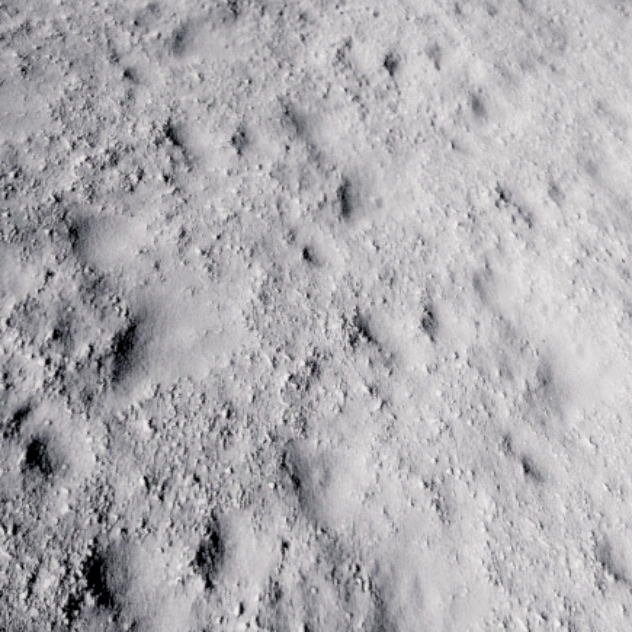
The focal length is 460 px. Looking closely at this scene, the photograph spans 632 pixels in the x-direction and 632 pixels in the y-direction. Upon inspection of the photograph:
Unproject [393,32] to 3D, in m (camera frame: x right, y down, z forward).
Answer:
(1.67, -6.18, 9.92)

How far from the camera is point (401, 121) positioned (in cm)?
868

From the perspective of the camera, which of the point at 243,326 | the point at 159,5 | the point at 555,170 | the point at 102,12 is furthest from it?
the point at 555,170

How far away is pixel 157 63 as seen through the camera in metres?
7.52

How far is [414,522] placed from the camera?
5.54 metres

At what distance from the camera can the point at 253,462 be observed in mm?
5329

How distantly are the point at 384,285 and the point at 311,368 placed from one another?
1.79 meters

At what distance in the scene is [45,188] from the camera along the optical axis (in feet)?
19.5

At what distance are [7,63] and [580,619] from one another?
34.2 feet

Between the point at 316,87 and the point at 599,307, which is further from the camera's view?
the point at 316,87

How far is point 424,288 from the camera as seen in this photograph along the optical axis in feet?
23.3

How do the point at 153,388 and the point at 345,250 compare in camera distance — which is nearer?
the point at 153,388

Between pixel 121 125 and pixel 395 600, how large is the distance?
282 inches

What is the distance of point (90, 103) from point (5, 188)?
192 centimetres

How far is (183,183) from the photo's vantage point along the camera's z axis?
6.65 meters

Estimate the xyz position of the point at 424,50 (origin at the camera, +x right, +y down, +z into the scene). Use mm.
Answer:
(2360, -5793, 9932)

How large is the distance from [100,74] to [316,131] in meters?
3.51

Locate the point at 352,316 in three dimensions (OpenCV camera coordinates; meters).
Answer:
(0.51, -0.02, 6.55)

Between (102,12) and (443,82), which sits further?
(443,82)

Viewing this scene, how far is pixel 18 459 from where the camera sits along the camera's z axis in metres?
4.61

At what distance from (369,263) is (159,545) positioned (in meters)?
4.54

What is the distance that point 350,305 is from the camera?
661 centimetres

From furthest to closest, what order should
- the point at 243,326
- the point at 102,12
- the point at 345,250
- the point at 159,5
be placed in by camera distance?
1. the point at 159,5
2. the point at 102,12
3. the point at 345,250
4. the point at 243,326
